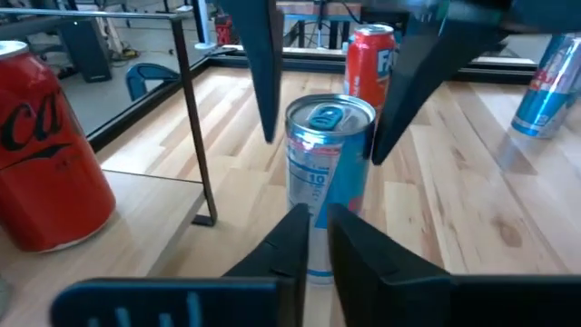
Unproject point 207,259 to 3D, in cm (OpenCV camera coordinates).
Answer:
(-7.2, 7.8, 24.7)

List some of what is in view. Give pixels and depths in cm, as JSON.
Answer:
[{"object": "shelf", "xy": [136, 213], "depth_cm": 22.8}]

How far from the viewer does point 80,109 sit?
250.3 centimetres

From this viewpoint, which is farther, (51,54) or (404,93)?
(51,54)

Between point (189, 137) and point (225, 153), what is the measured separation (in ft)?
0.24

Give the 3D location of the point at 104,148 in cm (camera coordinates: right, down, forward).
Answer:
(-25.0, -2.4, 39.0)

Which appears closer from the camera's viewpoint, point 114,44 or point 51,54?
point 51,54

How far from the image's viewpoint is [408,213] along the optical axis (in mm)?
288

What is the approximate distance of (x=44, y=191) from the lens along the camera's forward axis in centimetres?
17.1

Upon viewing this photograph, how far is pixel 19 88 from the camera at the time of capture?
14.8 centimetres

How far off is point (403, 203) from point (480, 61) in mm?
482

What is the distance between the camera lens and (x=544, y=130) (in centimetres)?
38.8

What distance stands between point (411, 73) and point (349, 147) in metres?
0.05

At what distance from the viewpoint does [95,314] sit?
0.04 metres

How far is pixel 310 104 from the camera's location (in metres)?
0.18

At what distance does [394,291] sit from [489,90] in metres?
0.62

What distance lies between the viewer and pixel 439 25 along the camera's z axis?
4.87 inches

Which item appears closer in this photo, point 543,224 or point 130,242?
point 130,242
